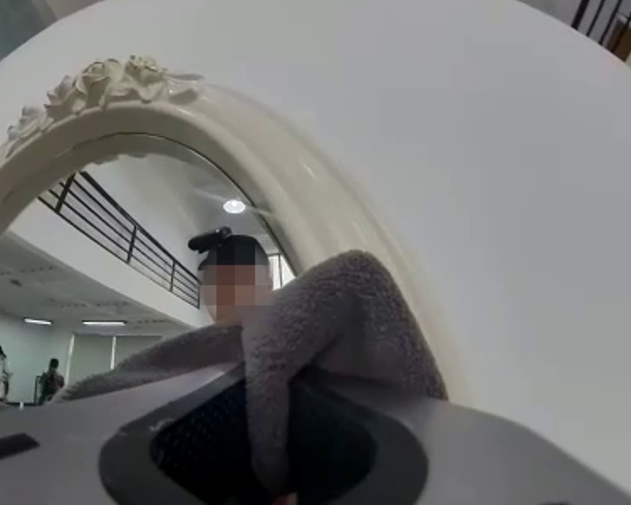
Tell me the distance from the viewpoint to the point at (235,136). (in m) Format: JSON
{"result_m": 0.140}
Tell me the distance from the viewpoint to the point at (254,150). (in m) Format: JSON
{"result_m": 0.135}
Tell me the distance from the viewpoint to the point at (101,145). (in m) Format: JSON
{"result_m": 0.201}
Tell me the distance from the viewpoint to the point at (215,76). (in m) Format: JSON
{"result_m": 0.170}
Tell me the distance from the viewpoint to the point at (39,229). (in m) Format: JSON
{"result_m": 1.666}
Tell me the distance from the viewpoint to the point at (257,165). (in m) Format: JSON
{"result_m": 0.130}
